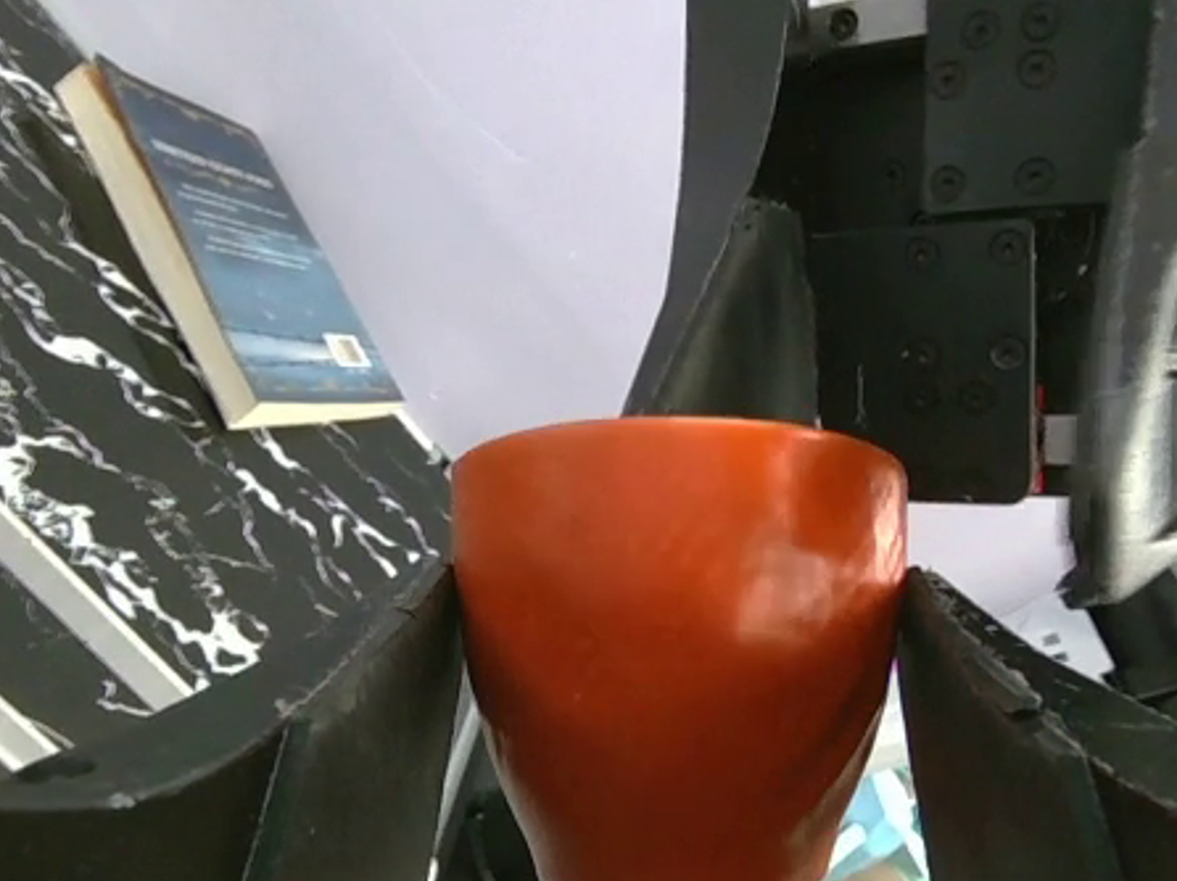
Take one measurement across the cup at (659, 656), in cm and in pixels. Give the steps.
Real span ≈ 5.3 cm
Opposite edges: (468, 656), (890, 656)
Span in the image = 890 − 468 = 422 px
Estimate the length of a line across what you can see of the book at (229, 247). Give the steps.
Real span ≈ 21.7 cm
Opposite edges: (144, 83), (320, 423)
Span in the image = √((320 − 144)² + (423 − 83)²) = 383 px
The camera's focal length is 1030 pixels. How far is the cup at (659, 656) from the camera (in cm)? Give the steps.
Depth = focal length × real span ÷ span in the image = 1030 × 5.3 ÷ 422 = 12.9 cm
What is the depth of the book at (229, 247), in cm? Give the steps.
Depth = focal length × real span ÷ span in the image = 1030 × 21.7 ÷ 383 = 58.4 cm
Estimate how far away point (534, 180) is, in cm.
68.9
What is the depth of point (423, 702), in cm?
12.1
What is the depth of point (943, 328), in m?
0.17
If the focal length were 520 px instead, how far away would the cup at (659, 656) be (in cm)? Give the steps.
Depth = focal length × real span ÷ span in the image = 520 × 5.3 ÷ 422 = 6.5 cm
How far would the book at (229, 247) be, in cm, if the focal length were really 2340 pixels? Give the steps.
Depth = focal length × real span ÷ span in the image = 2340 × 21.7 ÷ 383 = 132.6 cm
